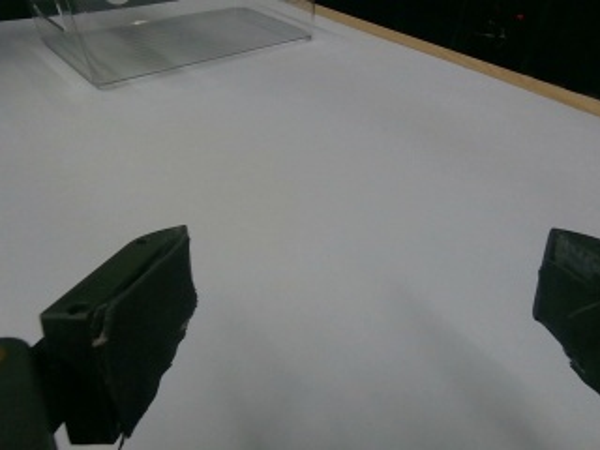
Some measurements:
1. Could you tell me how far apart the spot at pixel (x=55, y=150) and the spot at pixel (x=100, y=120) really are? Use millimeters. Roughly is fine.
From the spot at pixel (x=55, y=150) to the spot at pixel (x=100, y=120) it is 47 millimeters.
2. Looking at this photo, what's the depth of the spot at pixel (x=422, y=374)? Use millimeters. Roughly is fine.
From the viewpoint of this photo, the spot at pixel (x=422, y=374) is 166 millimeters away.
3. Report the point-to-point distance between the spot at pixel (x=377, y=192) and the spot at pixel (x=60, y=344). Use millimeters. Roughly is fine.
The Euclidean distance from the spot at pixel (x=377, y=192) to the spot at pixel (x=60, y=344) measures 217 millimeters.
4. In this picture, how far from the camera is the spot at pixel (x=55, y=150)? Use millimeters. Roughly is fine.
The estimated depth of the spot at pixel (x=55, y=150) from the camera is 289 millimeters.
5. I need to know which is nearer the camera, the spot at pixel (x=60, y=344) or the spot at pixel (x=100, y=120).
Of the spot at pixel (x=100, y=120) and the spot at pixel (x=60, y=344), the one nearer the lens is the spot at pixel (x=60, y=344).
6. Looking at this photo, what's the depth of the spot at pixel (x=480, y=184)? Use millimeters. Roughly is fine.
By my estimate, the spot at pixel (x=480, y=184) is 265 millimeters from the camera.
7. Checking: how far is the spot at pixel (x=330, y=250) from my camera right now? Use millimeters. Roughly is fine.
The depth of the spot at pixel (x=330, y=250) is 219 millimeters.
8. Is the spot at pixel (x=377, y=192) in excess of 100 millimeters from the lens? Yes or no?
Yes.
